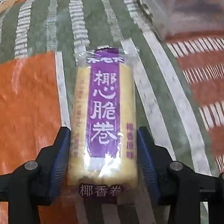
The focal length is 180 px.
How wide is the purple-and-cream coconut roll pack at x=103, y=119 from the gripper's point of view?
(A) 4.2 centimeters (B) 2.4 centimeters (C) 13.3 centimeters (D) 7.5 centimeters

A

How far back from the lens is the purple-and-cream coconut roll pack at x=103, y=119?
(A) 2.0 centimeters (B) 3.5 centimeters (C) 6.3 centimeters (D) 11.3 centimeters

D

